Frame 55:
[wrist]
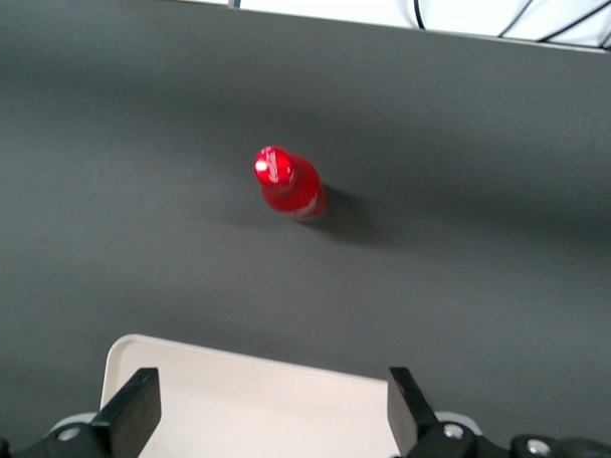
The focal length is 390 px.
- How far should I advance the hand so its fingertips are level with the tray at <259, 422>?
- about 0.271 meters
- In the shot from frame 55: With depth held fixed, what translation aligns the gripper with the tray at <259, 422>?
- left: 0.032 meters, down: 0.193 meters
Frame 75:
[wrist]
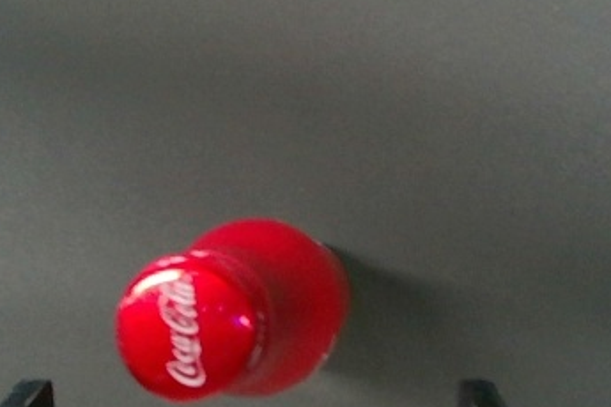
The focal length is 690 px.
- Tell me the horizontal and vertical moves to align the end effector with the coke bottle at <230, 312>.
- left: 0.001 meters, up: 0.030 meters
